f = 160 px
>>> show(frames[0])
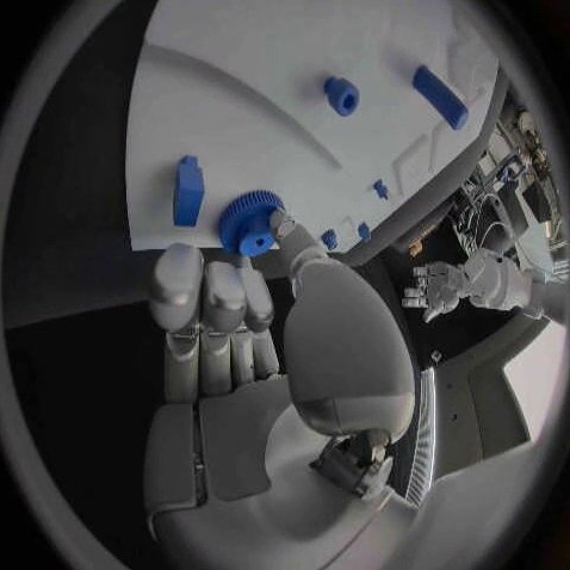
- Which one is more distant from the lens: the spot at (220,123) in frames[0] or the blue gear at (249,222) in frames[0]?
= blue gear at (249,222) in frames[0]
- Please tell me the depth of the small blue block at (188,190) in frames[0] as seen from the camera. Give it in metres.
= 0.059
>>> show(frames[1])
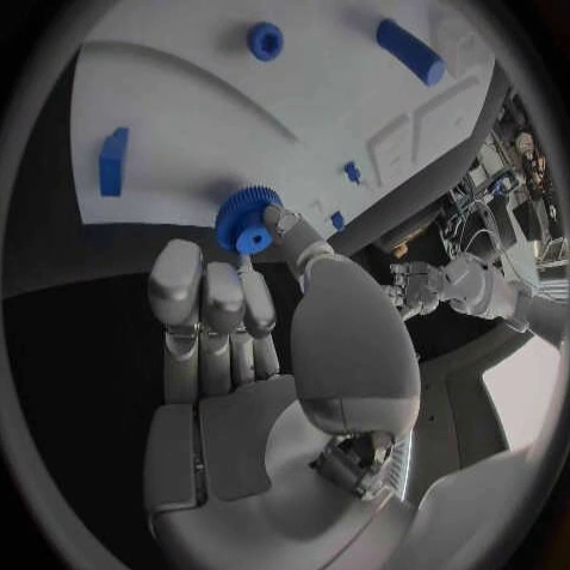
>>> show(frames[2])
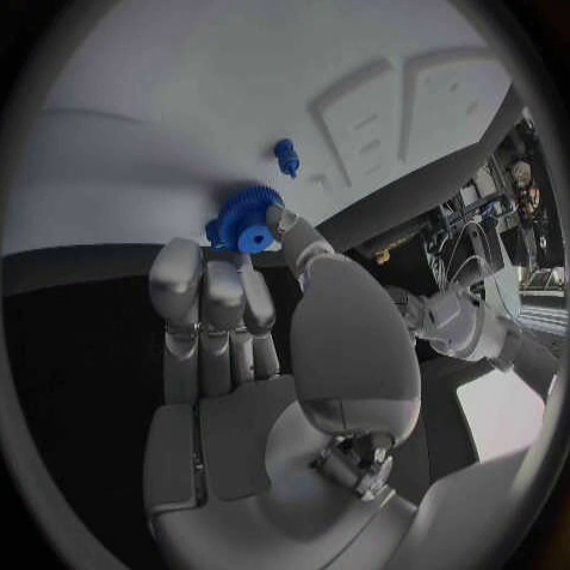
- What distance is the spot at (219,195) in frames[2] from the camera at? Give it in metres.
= 0.114
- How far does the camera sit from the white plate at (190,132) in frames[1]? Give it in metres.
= 0.070
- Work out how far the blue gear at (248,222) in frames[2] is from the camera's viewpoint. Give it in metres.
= 0.122
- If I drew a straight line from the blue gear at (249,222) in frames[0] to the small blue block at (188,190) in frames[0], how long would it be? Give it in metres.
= 0.063
